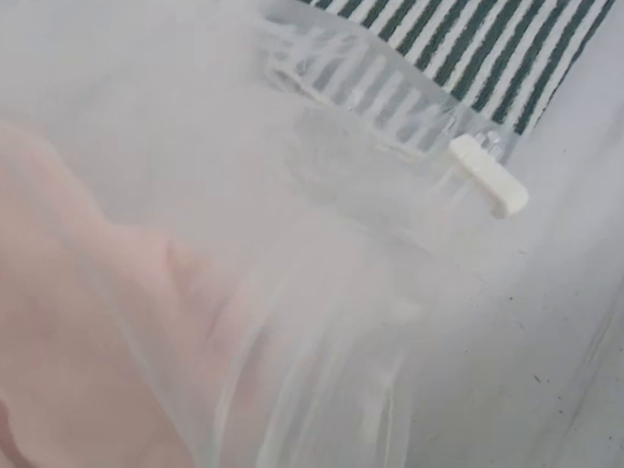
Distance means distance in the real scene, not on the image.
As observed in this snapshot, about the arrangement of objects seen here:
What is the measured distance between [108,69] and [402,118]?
19.5cm

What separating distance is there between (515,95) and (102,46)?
0.29 m

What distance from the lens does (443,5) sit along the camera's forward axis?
1.610 ft

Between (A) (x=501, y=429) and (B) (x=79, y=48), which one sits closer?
(A) (x=501, y=429)

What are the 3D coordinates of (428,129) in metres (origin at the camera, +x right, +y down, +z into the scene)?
(0.077, -0.064, 0.431)

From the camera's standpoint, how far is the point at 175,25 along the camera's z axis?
41.8 cm

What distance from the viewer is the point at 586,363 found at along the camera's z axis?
0.38m

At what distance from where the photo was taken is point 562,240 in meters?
0.42

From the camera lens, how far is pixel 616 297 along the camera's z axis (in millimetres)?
409

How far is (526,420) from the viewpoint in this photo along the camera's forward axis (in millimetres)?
352

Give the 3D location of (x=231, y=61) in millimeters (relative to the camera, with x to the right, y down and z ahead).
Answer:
(-54, -105, 415)

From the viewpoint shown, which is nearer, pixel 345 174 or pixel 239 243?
pixel 239 243

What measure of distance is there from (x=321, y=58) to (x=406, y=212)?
0.12 metres

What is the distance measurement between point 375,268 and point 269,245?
65mm

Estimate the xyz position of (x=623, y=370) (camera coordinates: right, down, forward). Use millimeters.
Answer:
(187, 79, 386)

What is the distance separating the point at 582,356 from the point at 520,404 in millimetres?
55

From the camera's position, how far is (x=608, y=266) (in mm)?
419

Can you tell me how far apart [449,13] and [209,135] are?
8.61 inches

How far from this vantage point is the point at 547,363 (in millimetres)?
373

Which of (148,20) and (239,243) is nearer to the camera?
(239,243)

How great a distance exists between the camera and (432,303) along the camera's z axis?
0.37 meters
